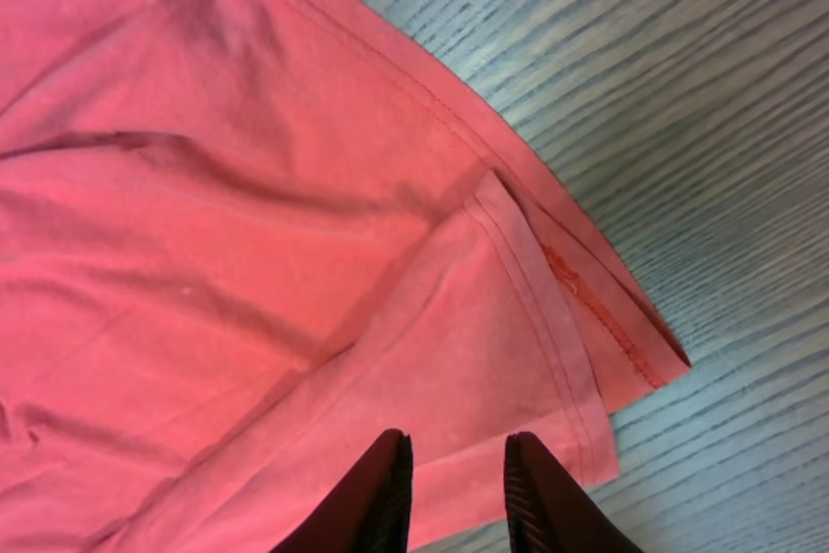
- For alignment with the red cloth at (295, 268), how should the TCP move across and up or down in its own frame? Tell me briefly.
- Shift 8.0 cm to the left and 2.7 cm down.
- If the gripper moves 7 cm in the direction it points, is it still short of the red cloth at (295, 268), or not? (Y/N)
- Y
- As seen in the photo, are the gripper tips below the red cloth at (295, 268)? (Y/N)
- Y.
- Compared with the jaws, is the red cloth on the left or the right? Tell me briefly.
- The answer is left.
